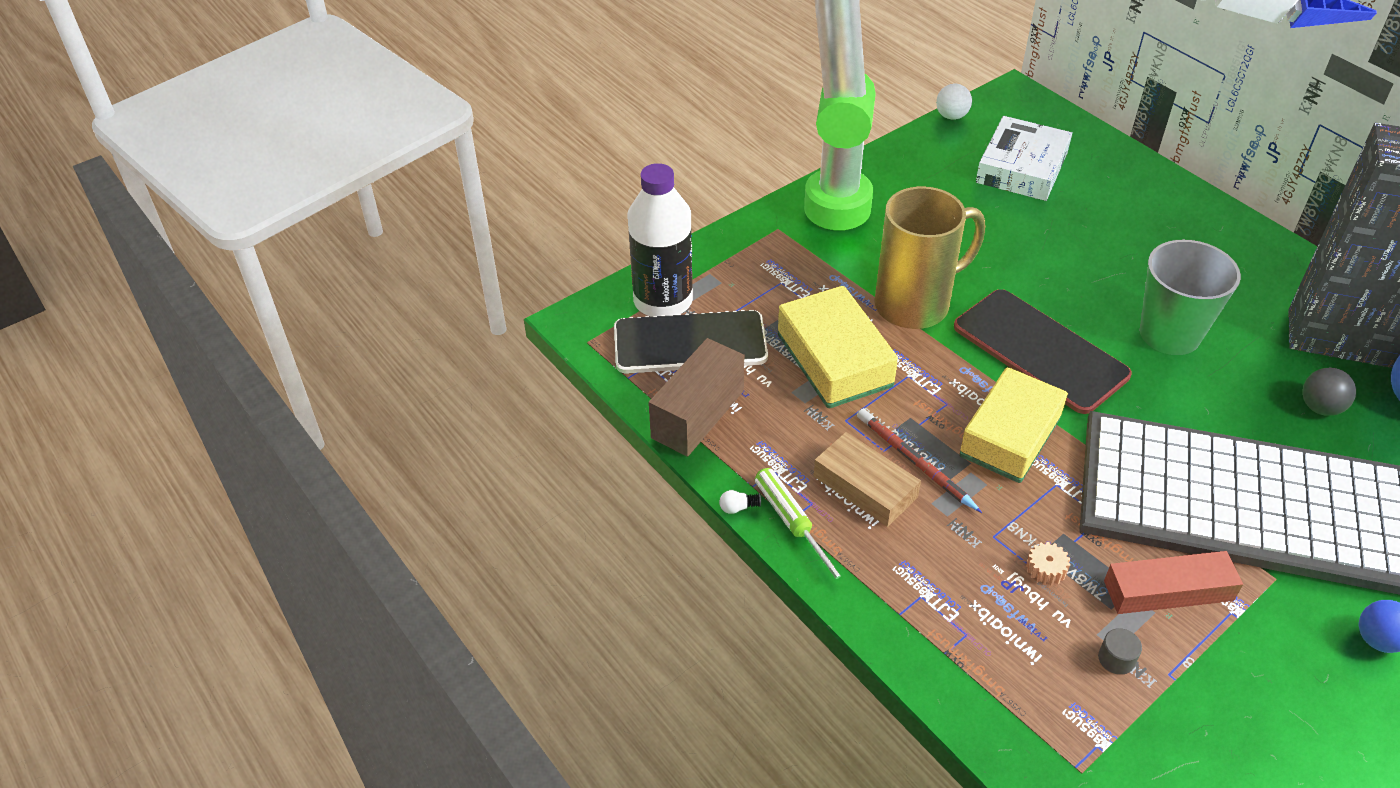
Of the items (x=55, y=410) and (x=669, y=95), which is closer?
(x=55, y=410)

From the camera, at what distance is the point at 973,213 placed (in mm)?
1174

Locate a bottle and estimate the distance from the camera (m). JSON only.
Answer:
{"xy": [660, 245], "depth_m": 1.154}

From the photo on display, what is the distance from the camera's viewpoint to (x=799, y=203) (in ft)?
4.399

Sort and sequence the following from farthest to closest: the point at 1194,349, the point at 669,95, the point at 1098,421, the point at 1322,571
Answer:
the point at 669,95, the point at 1194,349, the point at 1098,421, the point at 1322,571

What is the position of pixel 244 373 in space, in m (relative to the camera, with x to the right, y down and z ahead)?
(-0.265, -0.012, 0.729)

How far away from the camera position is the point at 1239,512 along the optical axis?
1034mm

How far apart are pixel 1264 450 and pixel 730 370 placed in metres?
0.464

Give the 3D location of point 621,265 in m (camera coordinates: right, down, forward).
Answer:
(-0.147, -0.240, 2.343)

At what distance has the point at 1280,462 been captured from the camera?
107.3cm

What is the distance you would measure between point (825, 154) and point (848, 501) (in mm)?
387

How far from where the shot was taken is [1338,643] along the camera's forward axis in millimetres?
971

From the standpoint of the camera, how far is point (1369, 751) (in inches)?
35.83

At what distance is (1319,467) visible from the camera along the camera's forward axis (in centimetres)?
106.5

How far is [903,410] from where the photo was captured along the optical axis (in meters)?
1.137

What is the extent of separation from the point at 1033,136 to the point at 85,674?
1.462 meters

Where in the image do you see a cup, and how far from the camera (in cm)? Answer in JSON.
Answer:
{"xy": [1179, 312], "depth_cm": 113.4}

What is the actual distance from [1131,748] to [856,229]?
60.4cm

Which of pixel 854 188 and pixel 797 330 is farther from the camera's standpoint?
pixel 854 188
